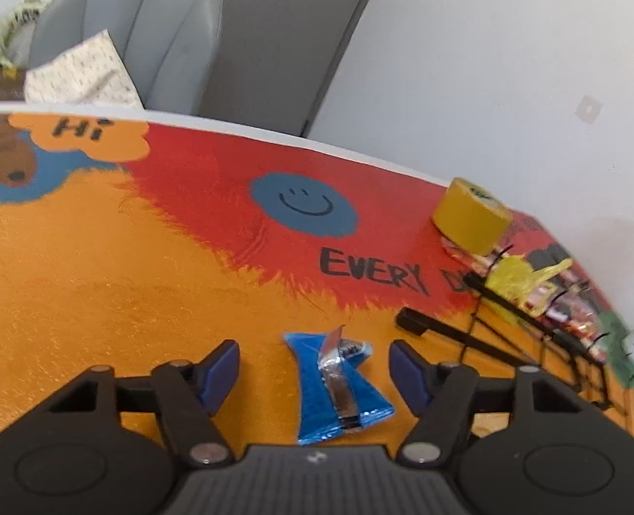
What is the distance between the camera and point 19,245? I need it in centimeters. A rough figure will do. 16cm.
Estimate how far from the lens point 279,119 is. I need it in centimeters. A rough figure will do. 184cm.
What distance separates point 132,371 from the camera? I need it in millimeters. 143mm.
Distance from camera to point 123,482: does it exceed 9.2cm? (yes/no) No.
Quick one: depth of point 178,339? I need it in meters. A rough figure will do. 0.17m.
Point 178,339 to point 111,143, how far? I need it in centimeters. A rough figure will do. 20cm.
